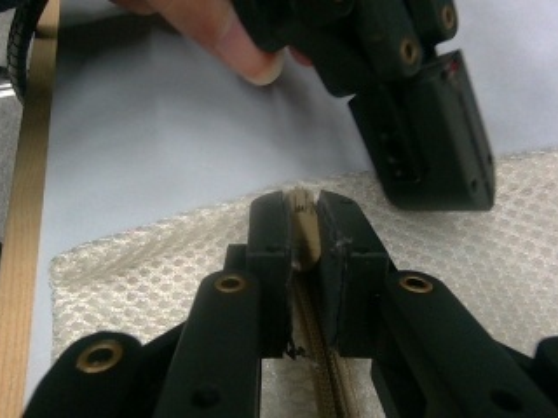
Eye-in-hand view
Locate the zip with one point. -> (300, 229)
